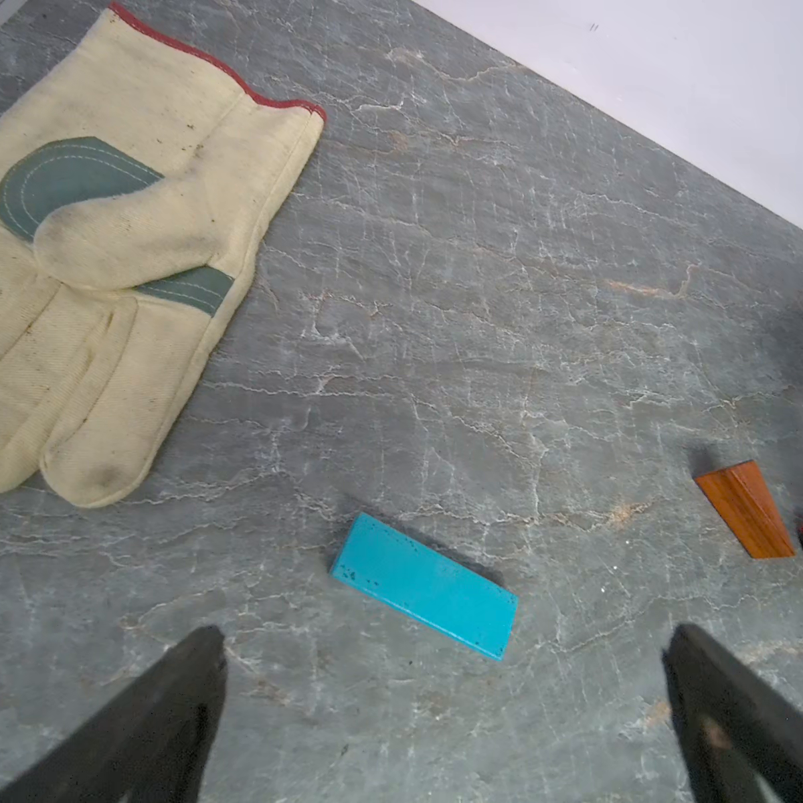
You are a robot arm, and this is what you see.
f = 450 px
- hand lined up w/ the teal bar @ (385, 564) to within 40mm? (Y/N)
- N.
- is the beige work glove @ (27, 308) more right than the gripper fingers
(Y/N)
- N.
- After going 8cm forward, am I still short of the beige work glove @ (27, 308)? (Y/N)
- Y.
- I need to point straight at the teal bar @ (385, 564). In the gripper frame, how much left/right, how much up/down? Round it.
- Left: 0.02m; down: 0.07m.
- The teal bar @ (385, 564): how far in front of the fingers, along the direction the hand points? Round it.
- 0.09m.
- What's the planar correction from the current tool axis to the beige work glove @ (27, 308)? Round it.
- Left: 0.18m; up: 0.03m.
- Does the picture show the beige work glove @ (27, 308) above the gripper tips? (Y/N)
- Y.
